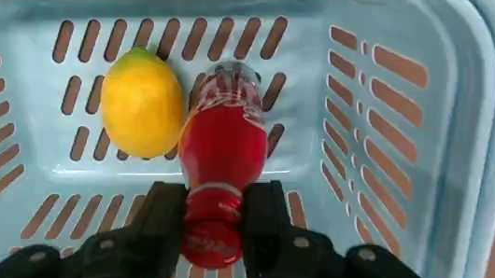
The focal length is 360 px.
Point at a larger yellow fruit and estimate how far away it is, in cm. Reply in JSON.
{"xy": [140, 95], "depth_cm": 25.7}
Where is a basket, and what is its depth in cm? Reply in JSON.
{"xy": [383, 37], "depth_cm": 18.7}
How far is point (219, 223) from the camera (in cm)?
11.9
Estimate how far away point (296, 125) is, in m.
0.320
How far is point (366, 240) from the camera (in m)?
0.228
